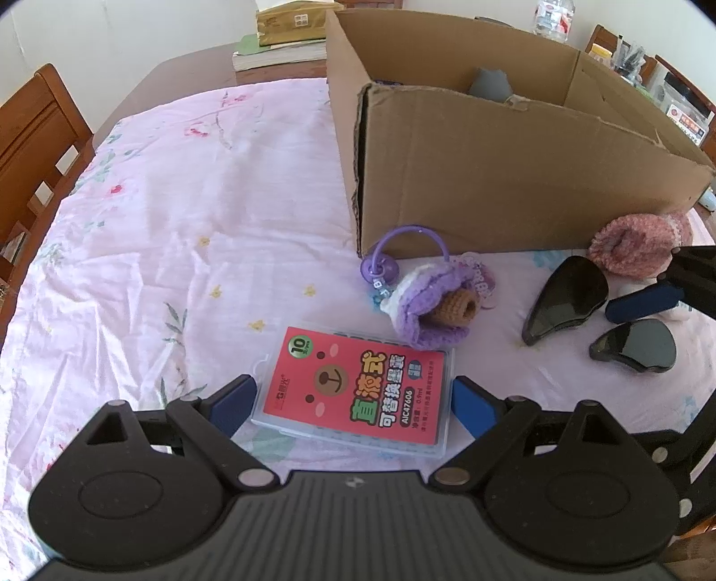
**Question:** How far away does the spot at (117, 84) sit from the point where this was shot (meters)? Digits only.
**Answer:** 0.905

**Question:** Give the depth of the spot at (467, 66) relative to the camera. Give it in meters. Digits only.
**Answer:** 0.263

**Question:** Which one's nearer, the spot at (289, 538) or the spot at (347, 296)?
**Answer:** spot at (289, 538)

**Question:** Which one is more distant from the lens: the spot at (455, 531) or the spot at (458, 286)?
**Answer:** spot at (458, 286)

